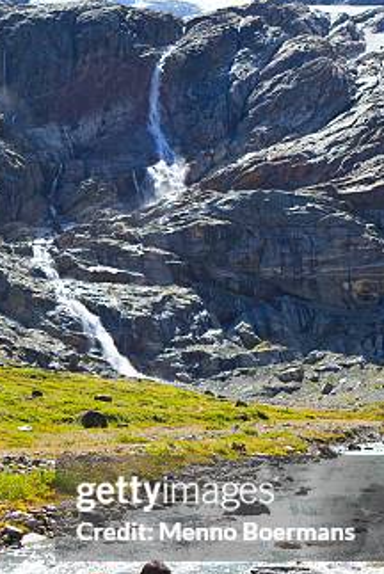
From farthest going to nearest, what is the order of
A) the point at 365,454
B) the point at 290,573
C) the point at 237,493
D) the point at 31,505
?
the point at 365,454 > the point at 237,493 > the point at 31,505 > the point at 290,573

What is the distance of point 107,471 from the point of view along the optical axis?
5138 centimetres

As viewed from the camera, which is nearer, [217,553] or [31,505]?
[217,553]

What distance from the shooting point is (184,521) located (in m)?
39.8

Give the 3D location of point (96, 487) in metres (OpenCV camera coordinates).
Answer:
(-5.14, 10.91, 47.26)

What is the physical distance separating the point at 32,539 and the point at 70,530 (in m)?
2.46

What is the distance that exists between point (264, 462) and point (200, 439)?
10677 mm

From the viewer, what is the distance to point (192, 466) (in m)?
59.7

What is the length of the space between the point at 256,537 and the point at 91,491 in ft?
42.2

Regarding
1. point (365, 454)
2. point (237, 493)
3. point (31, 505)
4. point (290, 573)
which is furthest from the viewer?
point (365, 454)

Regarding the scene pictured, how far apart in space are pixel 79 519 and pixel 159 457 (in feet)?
73.0

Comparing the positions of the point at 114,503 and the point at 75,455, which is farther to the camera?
the point at 75,455

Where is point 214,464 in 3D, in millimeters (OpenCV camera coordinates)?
(1556, 12600, 62160)

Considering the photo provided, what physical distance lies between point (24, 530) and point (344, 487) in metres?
24.3

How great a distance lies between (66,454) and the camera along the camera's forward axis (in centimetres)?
5652

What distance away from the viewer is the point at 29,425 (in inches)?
2948

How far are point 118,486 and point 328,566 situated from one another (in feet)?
69.5

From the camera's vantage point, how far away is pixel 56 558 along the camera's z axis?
100ft

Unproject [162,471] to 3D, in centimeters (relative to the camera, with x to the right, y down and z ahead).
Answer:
(-188, 1186, 5609)

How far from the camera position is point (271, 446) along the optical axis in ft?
244

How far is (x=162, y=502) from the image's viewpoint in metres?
46.9

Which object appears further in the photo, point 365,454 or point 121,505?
point 365,454

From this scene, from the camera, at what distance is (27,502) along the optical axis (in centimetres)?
4066
